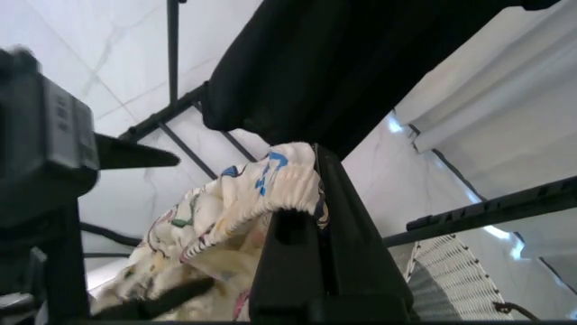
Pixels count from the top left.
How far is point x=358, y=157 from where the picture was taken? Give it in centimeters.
Around 120.5 centimeters
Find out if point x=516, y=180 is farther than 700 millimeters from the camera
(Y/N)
Y
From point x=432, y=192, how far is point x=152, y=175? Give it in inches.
Around 43.6 inches
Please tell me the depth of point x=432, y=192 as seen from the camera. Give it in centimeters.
Around 126.1 centimeters
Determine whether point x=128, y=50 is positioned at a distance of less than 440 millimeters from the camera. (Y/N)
N
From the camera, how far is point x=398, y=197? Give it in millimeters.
Around 1193 millimeters
